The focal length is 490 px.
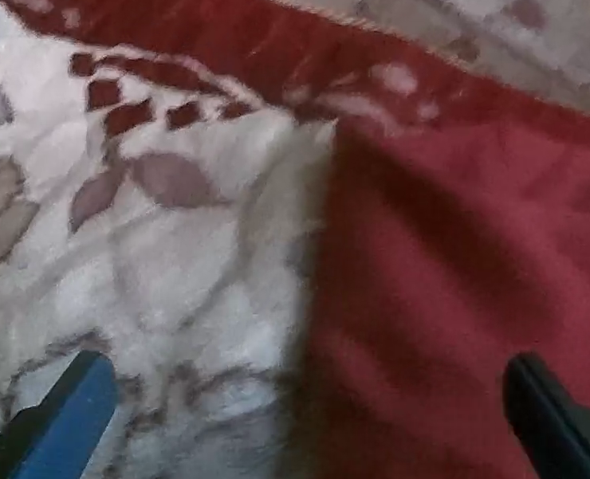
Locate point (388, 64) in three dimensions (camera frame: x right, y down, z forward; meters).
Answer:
(0.056, -0.105, 0.279)

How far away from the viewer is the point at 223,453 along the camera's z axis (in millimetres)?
130

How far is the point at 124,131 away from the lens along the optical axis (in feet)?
0.815

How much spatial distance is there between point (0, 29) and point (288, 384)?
0.243 meters

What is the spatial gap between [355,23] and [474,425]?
294 mm

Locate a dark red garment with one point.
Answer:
(580,288)

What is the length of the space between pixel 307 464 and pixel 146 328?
7.5 cm

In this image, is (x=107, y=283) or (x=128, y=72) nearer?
(x=107, y=283)

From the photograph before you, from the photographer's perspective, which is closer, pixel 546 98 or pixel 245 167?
pixel 245 167

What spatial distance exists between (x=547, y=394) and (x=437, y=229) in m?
0.075

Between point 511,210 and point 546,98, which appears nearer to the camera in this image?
point 511,210

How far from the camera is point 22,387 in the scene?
152 mm

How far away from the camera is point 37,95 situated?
24.5cm

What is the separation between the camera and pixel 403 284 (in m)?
0.145

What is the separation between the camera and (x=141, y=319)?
0.570 ft

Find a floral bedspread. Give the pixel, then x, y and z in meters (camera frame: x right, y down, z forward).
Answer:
(14, 193), at (-0.139, -0.021, 0.215)

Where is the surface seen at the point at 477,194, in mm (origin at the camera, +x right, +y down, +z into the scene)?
(62, -15, 158)

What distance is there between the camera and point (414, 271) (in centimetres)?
14.7

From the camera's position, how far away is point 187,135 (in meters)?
0.246
